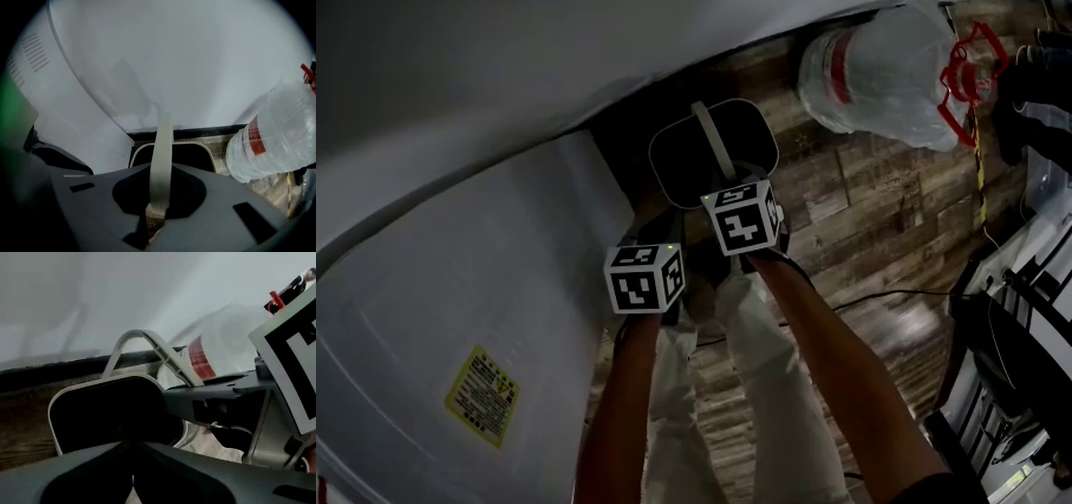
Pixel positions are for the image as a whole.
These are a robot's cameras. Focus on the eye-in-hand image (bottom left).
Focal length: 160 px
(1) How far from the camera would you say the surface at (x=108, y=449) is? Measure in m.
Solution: The surface at (x=108, y=449) sits about 0.087 m away.
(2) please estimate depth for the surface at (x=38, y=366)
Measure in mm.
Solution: Estimated at 300 mm.
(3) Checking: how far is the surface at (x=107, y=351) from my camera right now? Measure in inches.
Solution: Close to 16.7 in.
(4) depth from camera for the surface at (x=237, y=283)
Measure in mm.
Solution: Maybe 432 mm.
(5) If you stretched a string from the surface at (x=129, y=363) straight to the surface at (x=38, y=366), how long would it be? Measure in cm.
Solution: 32.1 cm or so.
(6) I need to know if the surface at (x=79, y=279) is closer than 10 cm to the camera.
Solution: no
